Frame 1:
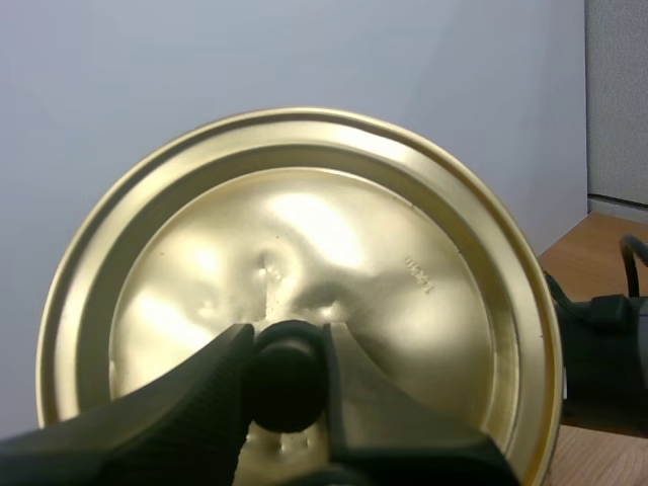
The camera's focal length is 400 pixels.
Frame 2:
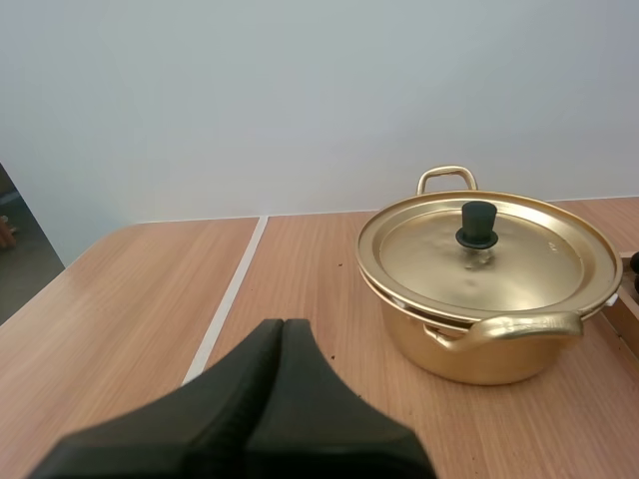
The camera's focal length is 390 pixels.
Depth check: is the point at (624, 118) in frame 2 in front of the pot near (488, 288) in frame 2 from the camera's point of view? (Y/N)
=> N
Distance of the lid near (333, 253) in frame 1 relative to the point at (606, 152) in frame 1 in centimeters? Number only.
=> 74.0
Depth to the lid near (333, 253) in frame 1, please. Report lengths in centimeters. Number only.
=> 13.8
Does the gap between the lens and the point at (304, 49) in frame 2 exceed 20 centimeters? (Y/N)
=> Y
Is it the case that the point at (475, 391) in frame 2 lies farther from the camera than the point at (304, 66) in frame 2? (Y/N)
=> N
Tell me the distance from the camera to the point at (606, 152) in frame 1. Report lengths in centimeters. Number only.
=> 68.0
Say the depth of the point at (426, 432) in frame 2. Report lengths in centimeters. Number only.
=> 23.4
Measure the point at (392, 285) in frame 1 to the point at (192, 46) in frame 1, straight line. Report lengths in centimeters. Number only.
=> 29.9
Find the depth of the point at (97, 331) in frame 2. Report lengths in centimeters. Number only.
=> 34.4
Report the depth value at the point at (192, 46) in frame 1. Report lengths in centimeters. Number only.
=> 33.1
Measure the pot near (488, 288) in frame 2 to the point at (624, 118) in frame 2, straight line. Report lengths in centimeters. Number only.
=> 32.6
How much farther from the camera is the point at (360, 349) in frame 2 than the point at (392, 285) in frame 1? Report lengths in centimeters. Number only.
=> 16.0
